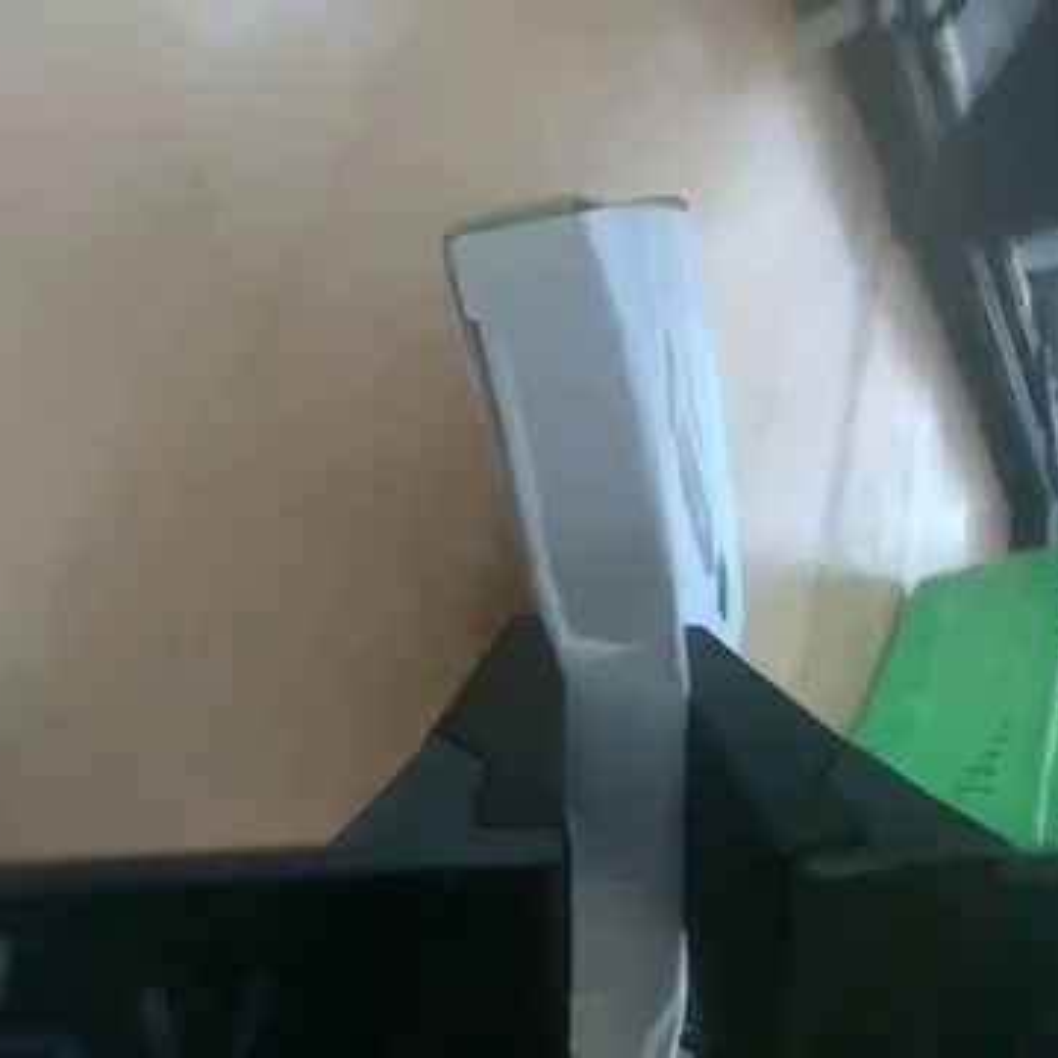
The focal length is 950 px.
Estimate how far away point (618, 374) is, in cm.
7.7
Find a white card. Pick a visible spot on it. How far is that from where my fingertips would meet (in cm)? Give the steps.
Where the fingertips would meet: at (603, 686), depth ≈ 10.9 cm
White card: at (601, 415), depth ≈ 7.8 cm
Forward = object depth − fingertip depth = 7.8 − 10.9 = -3.1 cm
Right of the fingertips ≈ -0.3 cm
Down from the fingertips ≈ -2.7 cm
Straight-line distance = √(forward² + right² + down²) = √((-3.1)² + (-0.3)² + (-2.7)²) = 4.1 cm
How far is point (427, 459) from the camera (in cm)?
15.3
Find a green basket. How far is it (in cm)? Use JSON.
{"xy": [1006, 700], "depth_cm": 26.8}
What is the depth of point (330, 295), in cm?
13.8
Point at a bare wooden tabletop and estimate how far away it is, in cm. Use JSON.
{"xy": [19, 442], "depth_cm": 10.1}
